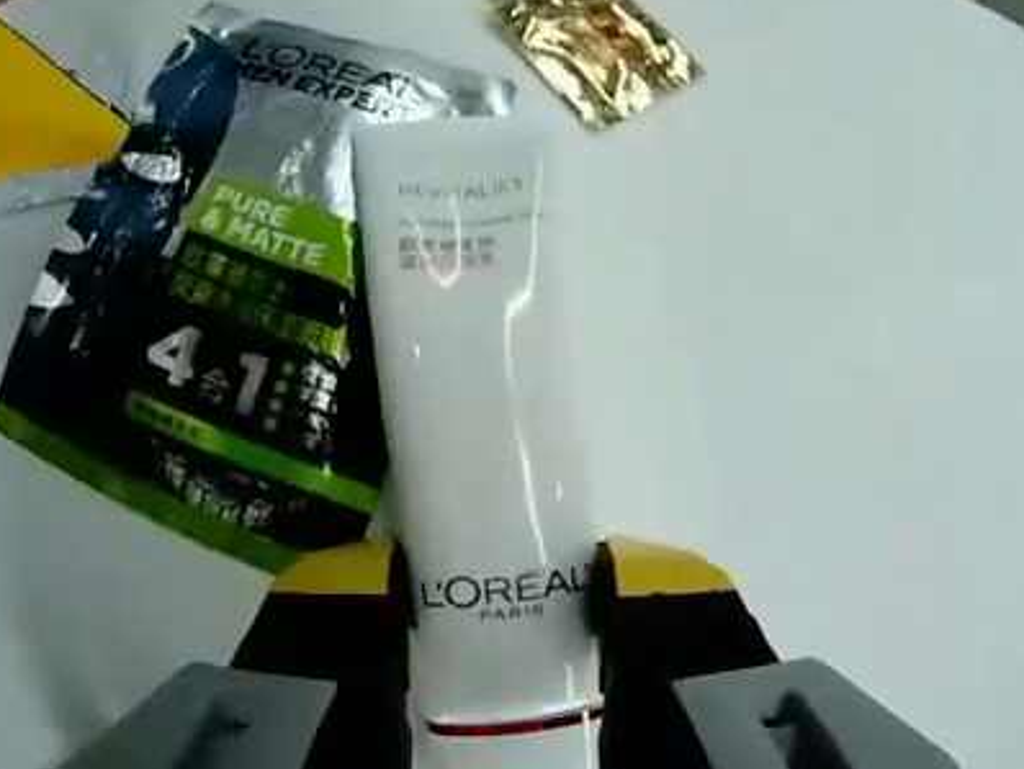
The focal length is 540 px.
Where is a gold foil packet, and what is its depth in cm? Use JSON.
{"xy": [580, 27], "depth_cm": 17.9}
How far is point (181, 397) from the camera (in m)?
0.122
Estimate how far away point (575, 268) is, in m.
0.155
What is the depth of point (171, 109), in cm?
14.1
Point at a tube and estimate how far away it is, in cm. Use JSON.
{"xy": [492, 520], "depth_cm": 10.7}
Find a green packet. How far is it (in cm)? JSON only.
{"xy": [189, 369], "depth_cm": 12.5}
